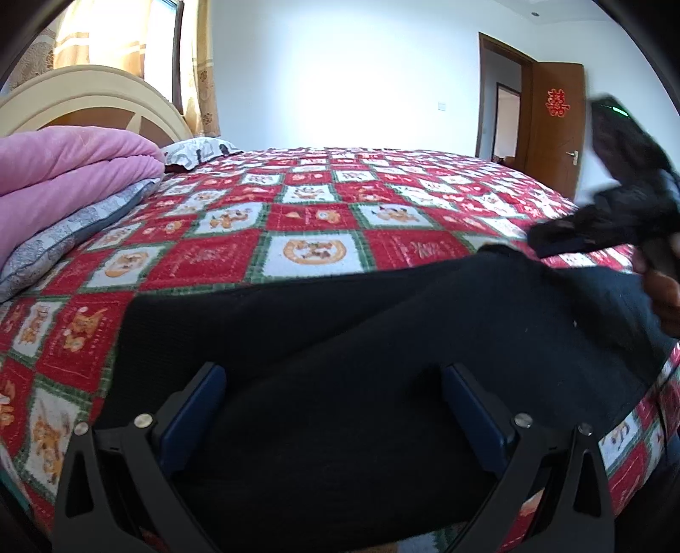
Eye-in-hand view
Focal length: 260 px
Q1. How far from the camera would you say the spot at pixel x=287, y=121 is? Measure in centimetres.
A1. 189.9

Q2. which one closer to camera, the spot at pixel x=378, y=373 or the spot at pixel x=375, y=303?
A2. spot at pixel x=378, y=373

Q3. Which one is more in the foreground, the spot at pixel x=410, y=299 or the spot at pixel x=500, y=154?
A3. spot at pixel x=410, y=299

